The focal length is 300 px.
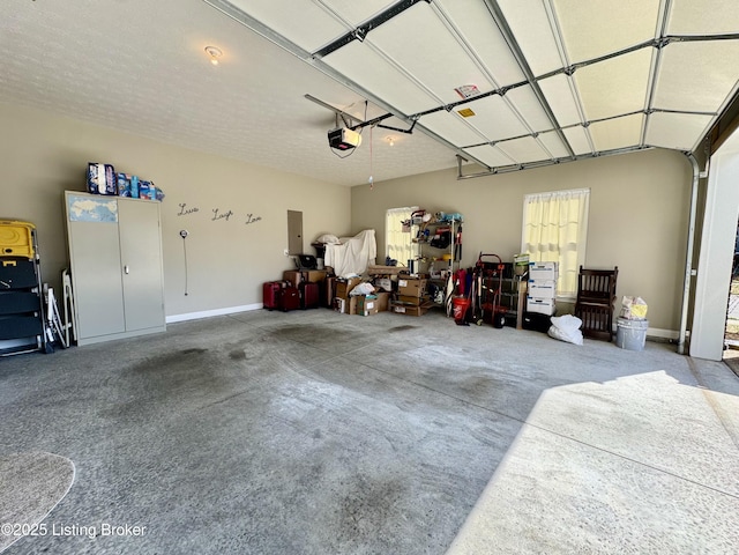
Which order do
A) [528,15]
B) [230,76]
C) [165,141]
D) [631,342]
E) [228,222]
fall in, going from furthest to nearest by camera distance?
1. [228,222]
2. [165,141]
3. [631,342]
4. [230,76]
5. [528,15]

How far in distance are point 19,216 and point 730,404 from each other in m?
8.26

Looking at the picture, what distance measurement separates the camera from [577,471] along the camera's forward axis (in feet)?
6.00

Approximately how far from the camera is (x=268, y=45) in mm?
2670

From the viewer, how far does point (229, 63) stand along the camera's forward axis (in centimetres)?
294

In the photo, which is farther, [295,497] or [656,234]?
[656,234]

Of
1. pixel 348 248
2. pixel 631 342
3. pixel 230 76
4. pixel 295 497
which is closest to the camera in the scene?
pixel 295 497

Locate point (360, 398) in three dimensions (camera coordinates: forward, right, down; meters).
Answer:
(2.71, -0.08, 1.09)

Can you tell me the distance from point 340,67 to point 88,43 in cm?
230

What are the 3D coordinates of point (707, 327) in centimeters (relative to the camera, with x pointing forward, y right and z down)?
(372, 419, 62)

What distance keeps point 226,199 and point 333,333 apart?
11.7 feet

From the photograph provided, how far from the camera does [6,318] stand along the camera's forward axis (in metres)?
3.59

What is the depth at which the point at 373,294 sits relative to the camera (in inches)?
258

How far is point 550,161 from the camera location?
16.6ft

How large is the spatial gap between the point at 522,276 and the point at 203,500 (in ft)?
17.3

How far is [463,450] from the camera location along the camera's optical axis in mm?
2006

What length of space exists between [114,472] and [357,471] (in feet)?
4.74

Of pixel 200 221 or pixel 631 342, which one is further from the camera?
pixel 200 221

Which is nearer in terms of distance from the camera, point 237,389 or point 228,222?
point 237,389

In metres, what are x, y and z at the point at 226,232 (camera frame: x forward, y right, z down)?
(6.12, -2.91, -0.91)

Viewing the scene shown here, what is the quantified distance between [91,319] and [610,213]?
7922mm

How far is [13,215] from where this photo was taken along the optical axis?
13.2 ft

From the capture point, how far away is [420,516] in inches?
59.2
